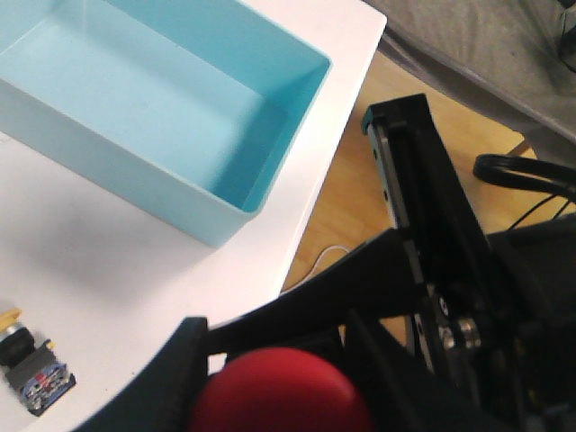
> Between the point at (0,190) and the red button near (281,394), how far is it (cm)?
41.5 centimetres
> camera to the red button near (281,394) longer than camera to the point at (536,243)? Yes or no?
No
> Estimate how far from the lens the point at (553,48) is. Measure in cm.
104.7 centimetres
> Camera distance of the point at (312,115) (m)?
0.601 metres
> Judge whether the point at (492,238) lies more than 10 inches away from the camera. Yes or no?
No
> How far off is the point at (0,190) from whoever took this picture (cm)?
40.2 centimetres
